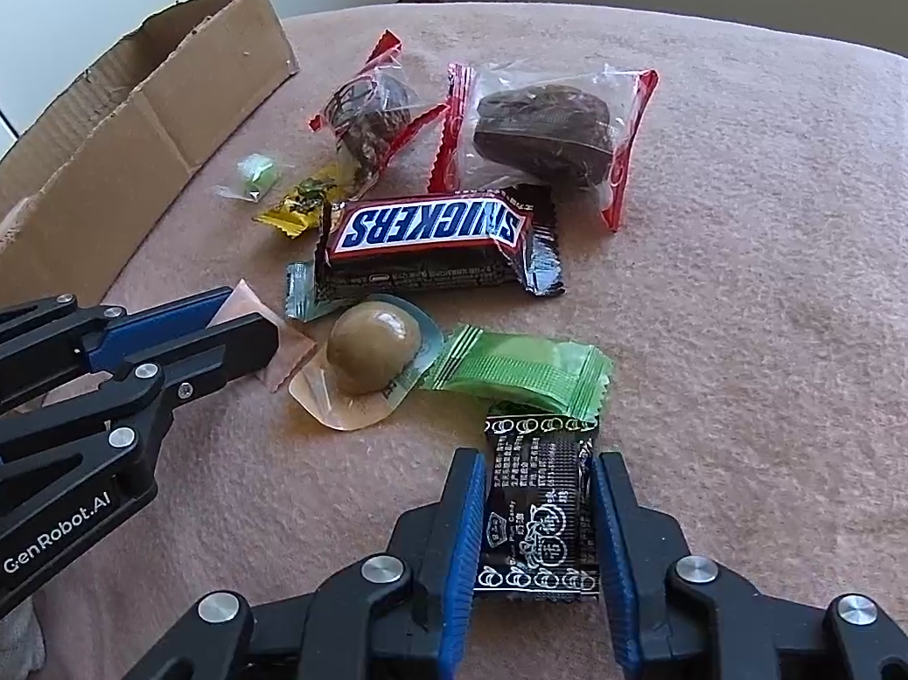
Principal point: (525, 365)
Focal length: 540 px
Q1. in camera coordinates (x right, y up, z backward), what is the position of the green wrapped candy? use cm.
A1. (0.0, -0.9, -13.9)

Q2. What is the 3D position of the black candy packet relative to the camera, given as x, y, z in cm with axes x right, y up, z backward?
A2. (0.2, -4.0, -11.2)

